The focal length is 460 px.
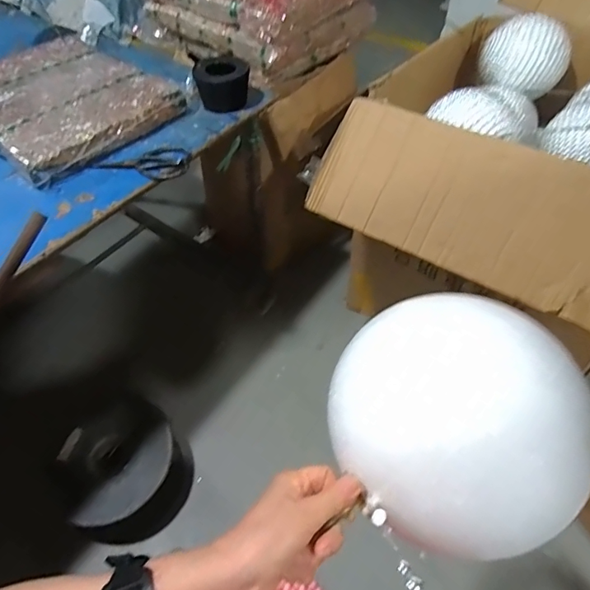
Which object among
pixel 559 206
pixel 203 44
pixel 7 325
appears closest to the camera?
pixel 559 206

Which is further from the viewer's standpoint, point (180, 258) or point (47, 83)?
point (180, 258)

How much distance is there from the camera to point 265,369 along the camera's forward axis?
140.7cm

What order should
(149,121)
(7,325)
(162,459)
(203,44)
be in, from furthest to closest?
(7,325)
(203,44)
(162,459)
(149,121)

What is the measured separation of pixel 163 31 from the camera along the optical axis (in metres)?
1.32

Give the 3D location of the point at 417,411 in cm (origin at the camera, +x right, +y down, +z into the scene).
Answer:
(8.5, 8.1, 34.0)

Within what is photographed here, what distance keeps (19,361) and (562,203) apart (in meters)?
1.65

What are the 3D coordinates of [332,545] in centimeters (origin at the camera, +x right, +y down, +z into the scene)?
(2.5, 17.9, 34.9)

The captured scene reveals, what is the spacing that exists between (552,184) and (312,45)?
0.69 metres

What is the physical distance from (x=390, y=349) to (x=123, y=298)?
1.34 meters

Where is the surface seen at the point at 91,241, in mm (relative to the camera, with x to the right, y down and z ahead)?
(-779, -205, 1700)

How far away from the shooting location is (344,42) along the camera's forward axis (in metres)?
1.21

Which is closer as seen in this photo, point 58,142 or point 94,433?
point 58,142

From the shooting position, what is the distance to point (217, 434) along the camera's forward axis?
1.32m

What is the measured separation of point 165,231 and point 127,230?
0.18m

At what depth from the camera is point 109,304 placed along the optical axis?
5.011 ft

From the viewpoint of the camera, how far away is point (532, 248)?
0.83m

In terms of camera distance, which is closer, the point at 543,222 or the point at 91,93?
the point at 543,222

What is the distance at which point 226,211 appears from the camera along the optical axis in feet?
5.31

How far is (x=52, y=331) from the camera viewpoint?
162.1 cm

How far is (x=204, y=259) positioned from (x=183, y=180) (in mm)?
391

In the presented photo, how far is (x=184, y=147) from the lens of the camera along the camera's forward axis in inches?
34.58

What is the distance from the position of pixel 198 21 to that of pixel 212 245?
2.419ft
